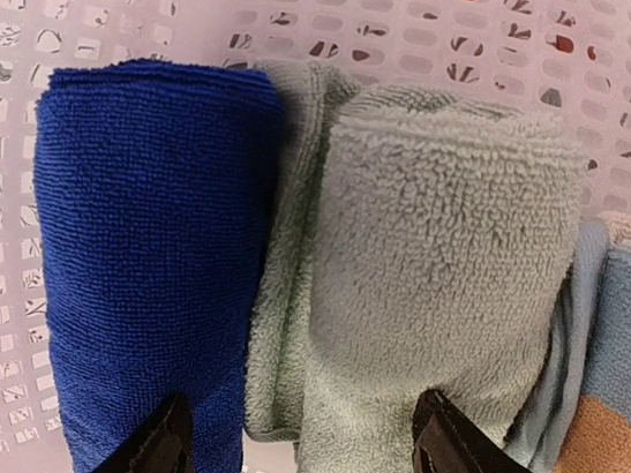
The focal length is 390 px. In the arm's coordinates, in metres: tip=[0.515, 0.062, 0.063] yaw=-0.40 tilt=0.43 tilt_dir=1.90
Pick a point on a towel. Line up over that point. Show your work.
Towel: pixel (155, 170)
Going straight down, the gripper lands at: (309, 398)
Gap right in the picture ≈ -0.026 m
Gap up in the picture ≈ 0.063 m
Picture right, in the arm's axes = (cos(yaw), sin(yaw)) = (cos(-0.40), sin(-0.40)) = (0.921, -0.389)
Picture up, in the arm's axes = (-sin(yaw), cos(yaw)) = (0.389, 0.921)
Move = gap right · picture right + gap up · picture up = -0.026 · (0.921, -0.389) + 0.063 · (0.389, 0.921) = (0.001, 0.068) m
New position = tip + move = (0.515, 0.062) + (0.001, 0.068) = (0.516, 0.130) m
Distance to move = √(0.001² + 0.068²) = 0.068 m
Lined up already (within 0.02 m)? 0.068 ≥ 0.02, so no
